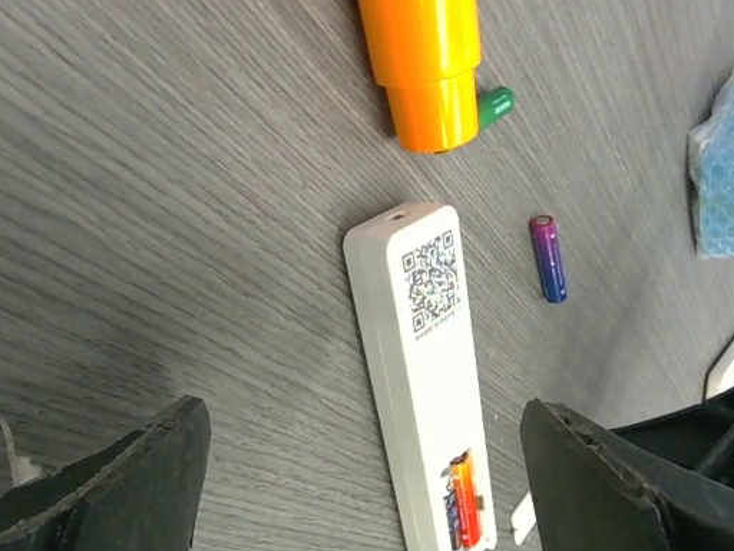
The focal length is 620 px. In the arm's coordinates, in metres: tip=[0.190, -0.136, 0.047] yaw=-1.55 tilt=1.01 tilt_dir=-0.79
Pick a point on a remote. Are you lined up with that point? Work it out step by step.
Remote: at (419, 342)
Going straight down, the gripper lands at: (263, 383)
Offset right in the image: about 0.044 m
Offset up in the image: about 0.007 m
Image right, in the arm's axes = (cos(yaw), sin(yaw)) = (cos(-1.55), sin(-1.55)) = (0.021, -1.000)
Image up, in the arm's axes = (-sin(yaw), cos(yaw)) = (1.000, 0.021)
Move = offset right * image right + offset up * image up = 0.044 * (0.021, -1.000) + 0.007 * (1.000, 0.021) = (0.008, -0.044) m
New position = tip + move = (0.190, -0.136) + (0.008, -0.044) = (0.198, -0.180) m
Length of the move = sqrt(0.008^2 + (-0.044)^2) = 0.045 m
Lined up (within 0.02 m)? 0.045 >= 0.02, so no
